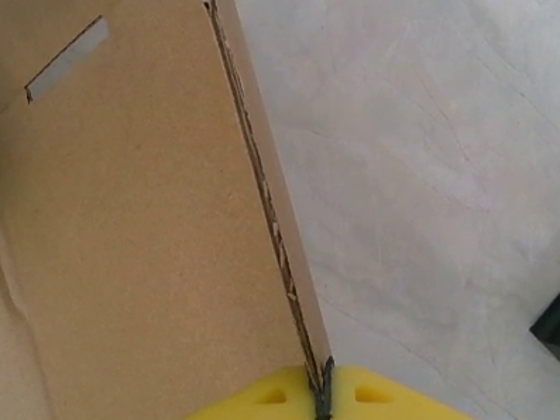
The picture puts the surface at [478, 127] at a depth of 275 mm.
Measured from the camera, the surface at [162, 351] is 176 mm away.
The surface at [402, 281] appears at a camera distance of 266 mm.
